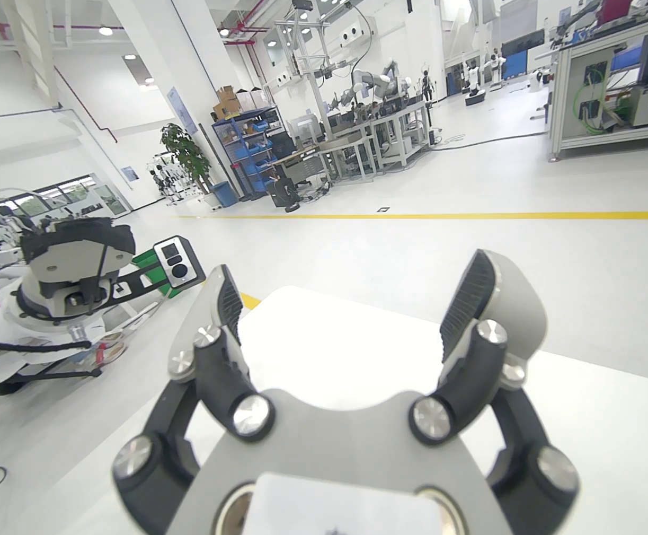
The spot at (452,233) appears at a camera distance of 1.83 meters.
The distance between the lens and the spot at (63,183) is 5.46 meters.
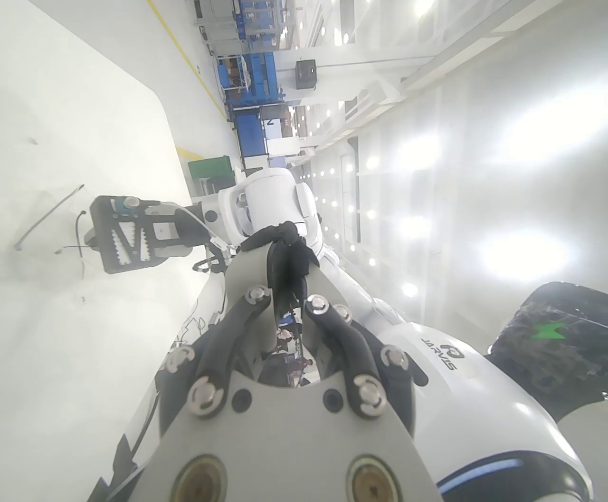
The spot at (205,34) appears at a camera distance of 3.79 meters.
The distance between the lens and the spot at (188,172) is 2.48 meters.
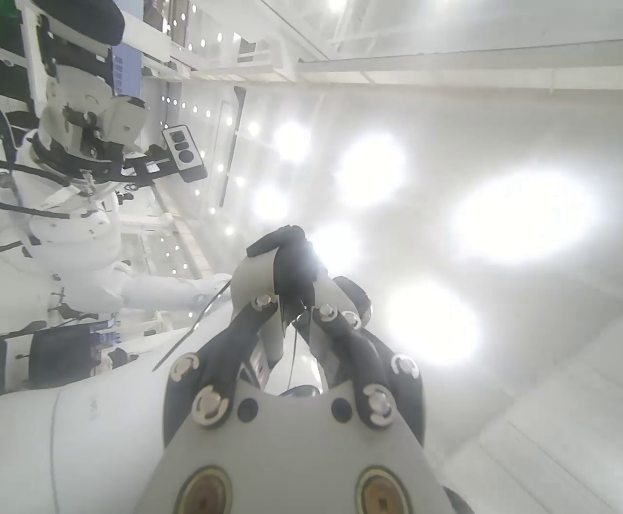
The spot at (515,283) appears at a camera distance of 1.71 meters.
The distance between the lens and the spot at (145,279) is 0.49 meters.
